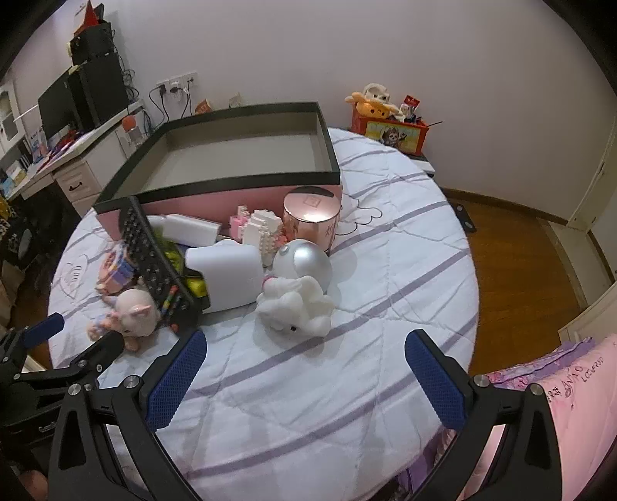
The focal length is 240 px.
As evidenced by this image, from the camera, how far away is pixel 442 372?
2.81 inches

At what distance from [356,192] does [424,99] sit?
114.2 centimetres

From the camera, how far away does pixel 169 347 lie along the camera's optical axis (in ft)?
0.527

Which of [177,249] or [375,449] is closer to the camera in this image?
[375,449]

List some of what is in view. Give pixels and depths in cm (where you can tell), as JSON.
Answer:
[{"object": "white block", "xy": [231, 274], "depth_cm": 16.3}, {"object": "pink cloth", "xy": [570, 389]}, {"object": "pig figurine", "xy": [135, 312], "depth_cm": 14.1}, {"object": "rose-gold tin", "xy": [312, 217], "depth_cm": 17.6}, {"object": "red toy box", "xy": [389, 131], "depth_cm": 86.6}, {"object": "black remote", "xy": [154, 250], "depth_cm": 16.5}]

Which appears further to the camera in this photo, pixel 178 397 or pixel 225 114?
pixel 225 114

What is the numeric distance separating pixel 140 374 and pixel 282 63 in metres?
1.218

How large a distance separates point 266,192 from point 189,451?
21.9cm

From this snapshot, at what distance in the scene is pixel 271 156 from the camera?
1.030ft

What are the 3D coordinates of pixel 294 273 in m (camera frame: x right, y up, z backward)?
(-0.007, -0.006, -0.158)

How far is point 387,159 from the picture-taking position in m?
0.310

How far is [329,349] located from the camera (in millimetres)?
161

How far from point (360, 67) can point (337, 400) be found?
1.241 metres

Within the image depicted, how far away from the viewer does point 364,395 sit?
0.461 ft

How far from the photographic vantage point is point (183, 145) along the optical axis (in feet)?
1.170

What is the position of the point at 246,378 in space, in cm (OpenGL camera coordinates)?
(-4.0, -7.9, -14.9)

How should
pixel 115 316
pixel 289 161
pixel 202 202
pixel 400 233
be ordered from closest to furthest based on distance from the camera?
pixel 115 316 → pixel 202 202 → pixel 400 233 → pixel 289 161

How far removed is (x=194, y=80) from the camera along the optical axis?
82.9 cm
